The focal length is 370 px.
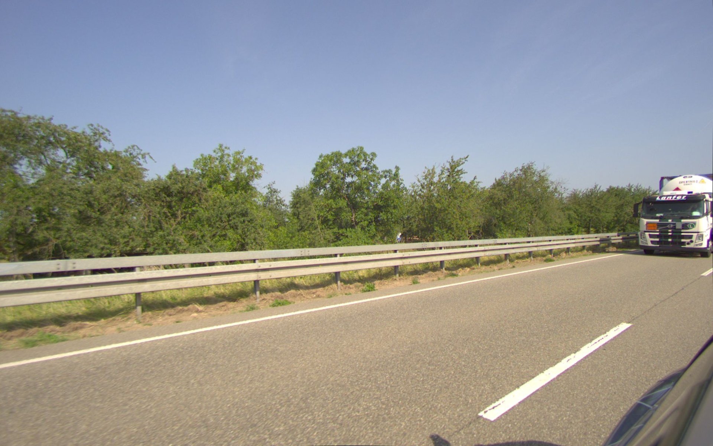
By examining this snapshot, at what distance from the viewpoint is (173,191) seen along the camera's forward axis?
22.6 meters

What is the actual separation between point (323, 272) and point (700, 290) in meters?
8.27

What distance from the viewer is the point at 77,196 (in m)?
19.1

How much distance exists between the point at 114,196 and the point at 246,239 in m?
7.92

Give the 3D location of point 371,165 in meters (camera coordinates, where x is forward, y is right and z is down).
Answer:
(41.56, 2.25, -5.75)

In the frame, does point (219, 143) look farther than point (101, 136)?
Yes

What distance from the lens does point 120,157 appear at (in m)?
27.8

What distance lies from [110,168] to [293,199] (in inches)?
1031

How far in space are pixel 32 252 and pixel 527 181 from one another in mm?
55524

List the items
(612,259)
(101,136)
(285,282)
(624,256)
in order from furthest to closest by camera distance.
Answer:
1. (101,136)
2. (624,256)
3. (612,259)
4. (285,282)

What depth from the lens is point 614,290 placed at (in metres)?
7.88

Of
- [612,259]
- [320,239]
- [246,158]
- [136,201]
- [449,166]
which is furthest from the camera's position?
[449,166]

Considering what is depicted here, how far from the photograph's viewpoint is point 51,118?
23.4 meters

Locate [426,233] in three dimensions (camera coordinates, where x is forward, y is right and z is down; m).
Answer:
(42.89, 8.70, 1.65)

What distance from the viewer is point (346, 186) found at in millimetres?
44210

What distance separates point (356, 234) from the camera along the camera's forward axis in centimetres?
3809

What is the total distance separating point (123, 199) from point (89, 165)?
9793 millimetres

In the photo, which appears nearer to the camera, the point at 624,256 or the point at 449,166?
the point at 624,256

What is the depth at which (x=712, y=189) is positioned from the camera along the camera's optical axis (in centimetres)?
1855

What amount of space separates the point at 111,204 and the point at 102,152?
10750 mm

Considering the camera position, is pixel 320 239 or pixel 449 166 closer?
pixel 320 239

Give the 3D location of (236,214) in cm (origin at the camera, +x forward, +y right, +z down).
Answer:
(2182, -681, -24)

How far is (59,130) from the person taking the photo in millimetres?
23065
